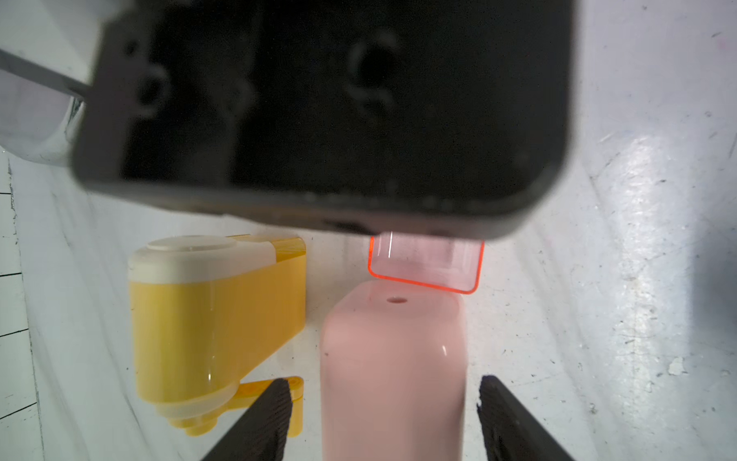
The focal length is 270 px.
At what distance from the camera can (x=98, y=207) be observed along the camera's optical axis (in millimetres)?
218

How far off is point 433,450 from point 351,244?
4.13 inches

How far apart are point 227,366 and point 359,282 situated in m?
0.079

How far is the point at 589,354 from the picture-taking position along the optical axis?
0.468 ft

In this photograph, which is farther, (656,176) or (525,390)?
(525,390)

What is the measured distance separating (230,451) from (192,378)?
67 mm

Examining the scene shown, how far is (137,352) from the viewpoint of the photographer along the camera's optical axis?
10.5 cm

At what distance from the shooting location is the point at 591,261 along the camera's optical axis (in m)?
0.139

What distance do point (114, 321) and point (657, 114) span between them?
0.377 metres

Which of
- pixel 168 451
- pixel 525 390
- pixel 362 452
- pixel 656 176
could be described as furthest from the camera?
pixel 168 451

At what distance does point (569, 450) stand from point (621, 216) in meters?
0.121

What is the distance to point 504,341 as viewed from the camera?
0.152m

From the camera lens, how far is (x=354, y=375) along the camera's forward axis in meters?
0.087

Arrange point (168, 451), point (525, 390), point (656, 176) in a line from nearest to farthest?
1. point (656, 176)
2. point (525, 390)
3. point (168, 451)

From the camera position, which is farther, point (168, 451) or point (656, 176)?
point (168, 451)

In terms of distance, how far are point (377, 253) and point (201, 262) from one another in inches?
3.59

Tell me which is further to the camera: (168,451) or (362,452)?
(168,451)

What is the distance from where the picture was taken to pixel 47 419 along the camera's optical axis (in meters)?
0.256

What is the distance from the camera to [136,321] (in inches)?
4.10

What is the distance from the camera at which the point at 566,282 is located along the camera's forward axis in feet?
0.468

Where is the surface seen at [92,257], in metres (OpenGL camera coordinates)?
(-0.226, -0.020, -0.224)

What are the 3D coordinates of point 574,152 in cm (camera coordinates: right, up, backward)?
(10.3, 3.7, -13.7)

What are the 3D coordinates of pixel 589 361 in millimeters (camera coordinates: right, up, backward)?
(116, -64, -143)
